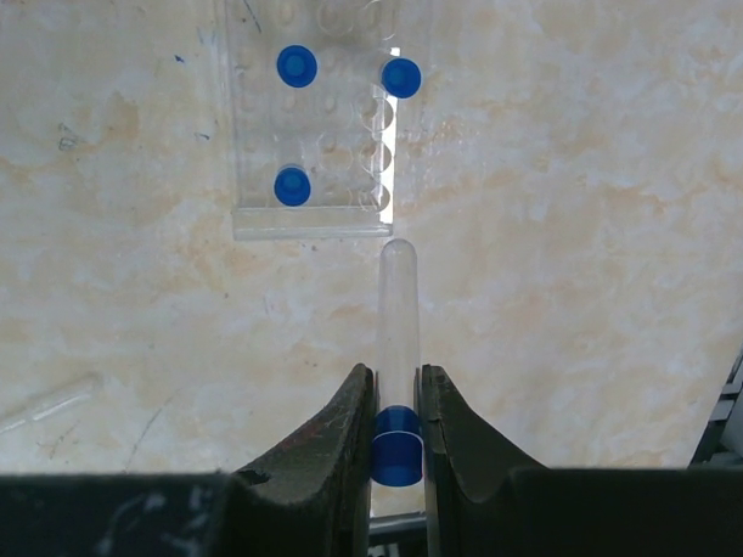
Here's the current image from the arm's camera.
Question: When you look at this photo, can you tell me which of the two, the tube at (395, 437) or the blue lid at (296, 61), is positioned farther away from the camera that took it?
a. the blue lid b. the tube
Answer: a.

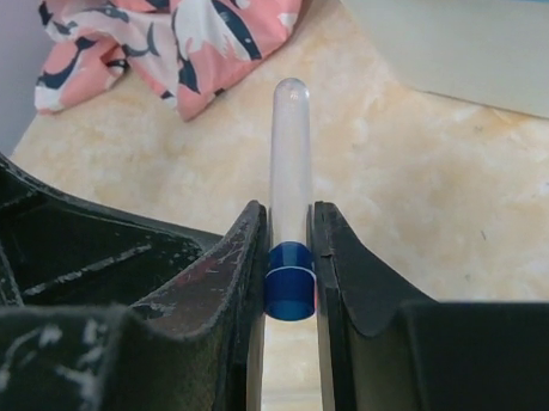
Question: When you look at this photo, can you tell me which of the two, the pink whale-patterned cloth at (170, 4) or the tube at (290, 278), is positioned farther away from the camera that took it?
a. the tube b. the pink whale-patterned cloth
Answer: b.

